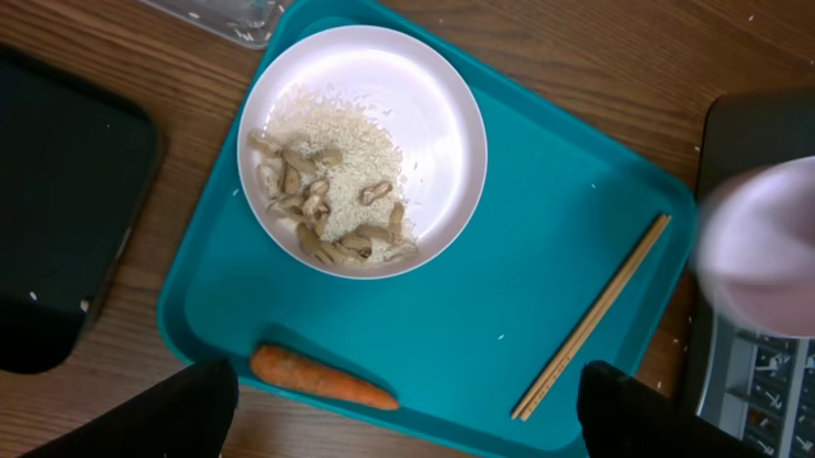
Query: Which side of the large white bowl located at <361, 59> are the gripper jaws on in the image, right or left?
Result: right
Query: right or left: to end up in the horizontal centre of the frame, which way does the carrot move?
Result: right
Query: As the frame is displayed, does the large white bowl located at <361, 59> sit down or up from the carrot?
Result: up
